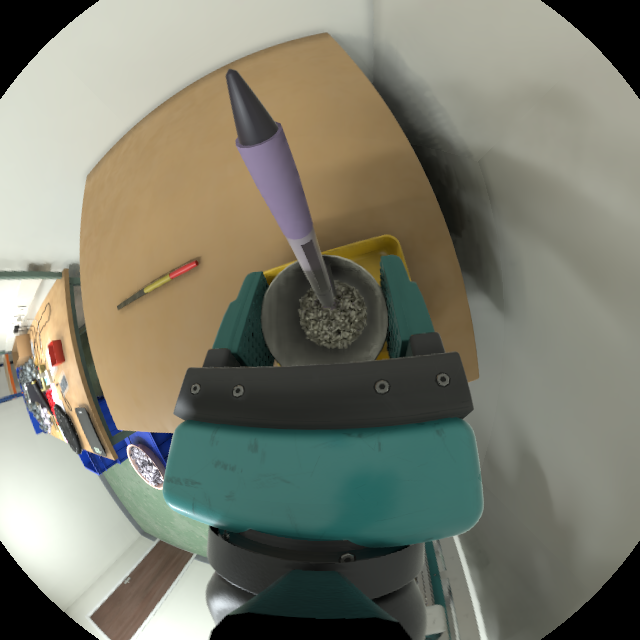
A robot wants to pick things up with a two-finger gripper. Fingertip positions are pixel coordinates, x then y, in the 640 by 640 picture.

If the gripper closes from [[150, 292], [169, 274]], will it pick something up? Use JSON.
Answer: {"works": false, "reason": "too_narrow"}

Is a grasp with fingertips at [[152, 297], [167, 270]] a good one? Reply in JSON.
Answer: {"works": false, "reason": "slips"}

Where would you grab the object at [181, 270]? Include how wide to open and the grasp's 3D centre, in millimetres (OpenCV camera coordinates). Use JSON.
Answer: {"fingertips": [[149, 278], [153, 299]], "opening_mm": 30, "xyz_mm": [-229, -42, 259]}

